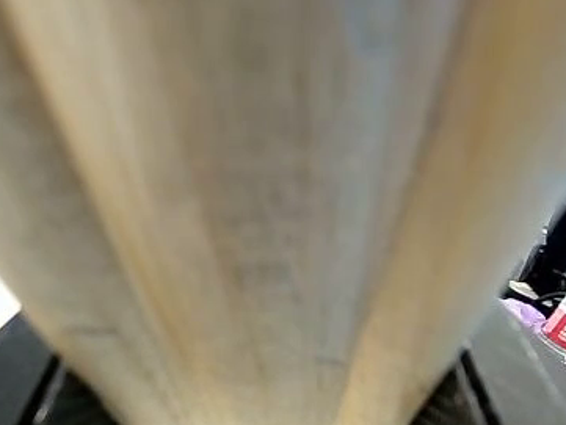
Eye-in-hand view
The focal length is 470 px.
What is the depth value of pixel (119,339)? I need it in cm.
about 6 cm
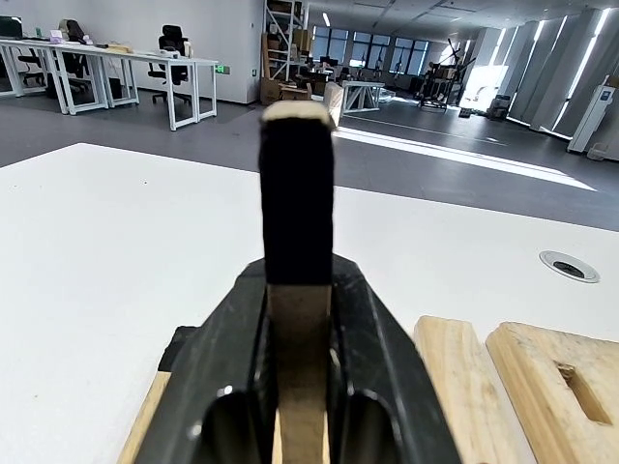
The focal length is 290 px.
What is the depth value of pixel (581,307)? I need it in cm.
about 26 cm
